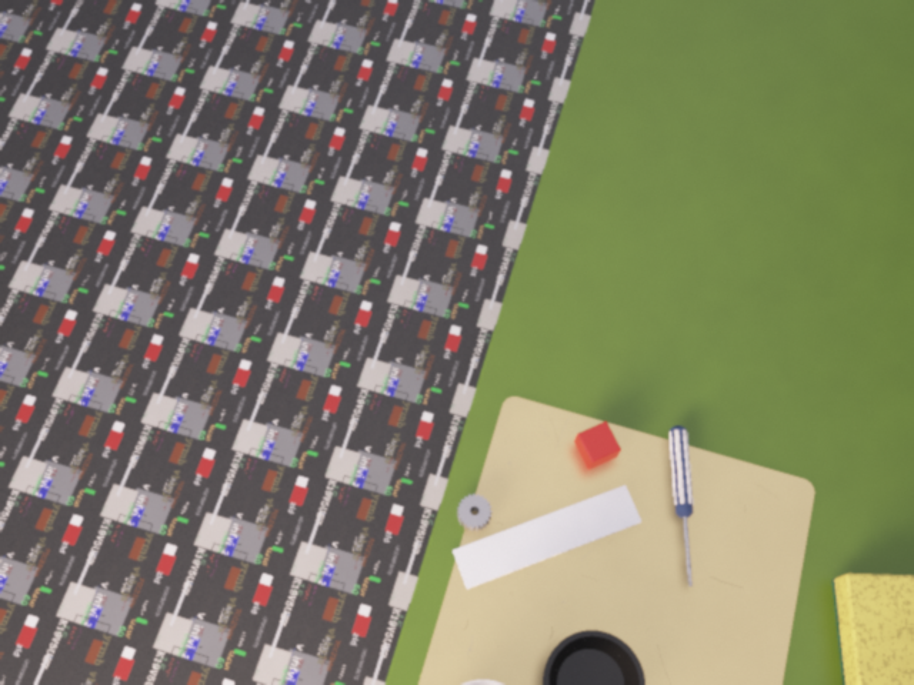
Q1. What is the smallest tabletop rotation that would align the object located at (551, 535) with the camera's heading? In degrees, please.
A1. 71

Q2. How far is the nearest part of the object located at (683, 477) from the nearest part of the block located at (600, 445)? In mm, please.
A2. 44

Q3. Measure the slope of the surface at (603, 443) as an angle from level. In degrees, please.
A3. 0

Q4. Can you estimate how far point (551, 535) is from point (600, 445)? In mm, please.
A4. 85

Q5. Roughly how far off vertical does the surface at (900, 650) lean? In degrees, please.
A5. 90

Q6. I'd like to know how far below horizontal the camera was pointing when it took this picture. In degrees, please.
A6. 69

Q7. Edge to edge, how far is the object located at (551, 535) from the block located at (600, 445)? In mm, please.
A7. 24

